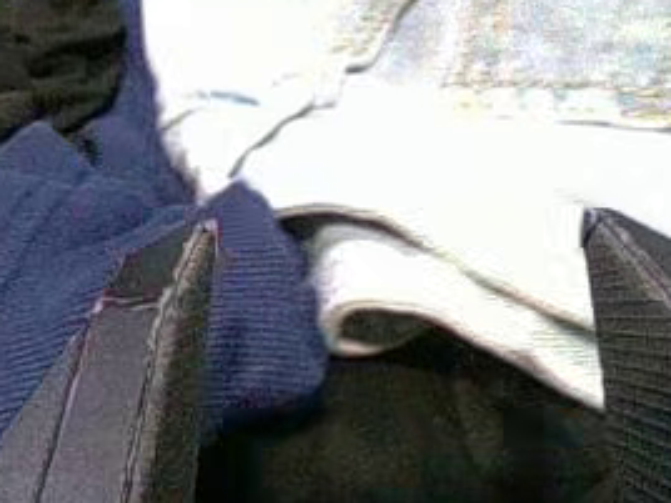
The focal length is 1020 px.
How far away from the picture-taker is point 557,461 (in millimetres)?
178

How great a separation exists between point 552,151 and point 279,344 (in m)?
0.07

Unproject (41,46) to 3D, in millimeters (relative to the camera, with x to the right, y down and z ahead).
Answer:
(-75, -53, 255)

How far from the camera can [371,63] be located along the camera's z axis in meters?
0.23

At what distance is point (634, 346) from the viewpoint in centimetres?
10.1

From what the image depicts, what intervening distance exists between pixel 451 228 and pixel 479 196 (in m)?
0.01

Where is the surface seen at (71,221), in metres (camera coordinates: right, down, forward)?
(-0.047, -0.005, 0.181)

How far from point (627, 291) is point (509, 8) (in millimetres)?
129

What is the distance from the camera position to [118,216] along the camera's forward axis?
0.18 meters

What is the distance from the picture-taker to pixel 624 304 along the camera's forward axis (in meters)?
0.10

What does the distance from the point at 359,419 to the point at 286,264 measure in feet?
0.10

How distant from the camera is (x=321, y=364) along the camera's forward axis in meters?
0.18

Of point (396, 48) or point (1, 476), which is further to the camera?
point (396, 48)

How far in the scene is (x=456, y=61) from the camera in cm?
22.2

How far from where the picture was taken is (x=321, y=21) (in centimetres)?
24.2

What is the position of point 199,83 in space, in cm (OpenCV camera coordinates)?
(-3.4, -4.2, 25.0)

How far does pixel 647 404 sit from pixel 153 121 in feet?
0.58

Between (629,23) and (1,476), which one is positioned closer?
(1,476)

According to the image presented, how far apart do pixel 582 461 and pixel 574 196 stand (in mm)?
45

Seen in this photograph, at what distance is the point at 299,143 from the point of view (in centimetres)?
20.8
